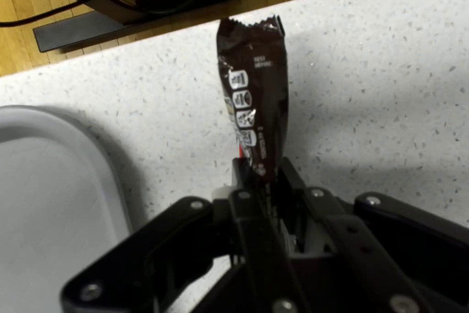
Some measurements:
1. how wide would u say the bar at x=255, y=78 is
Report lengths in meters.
About 0.026m, judging by the image.
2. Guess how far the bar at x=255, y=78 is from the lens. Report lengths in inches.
Close to 5.2in.
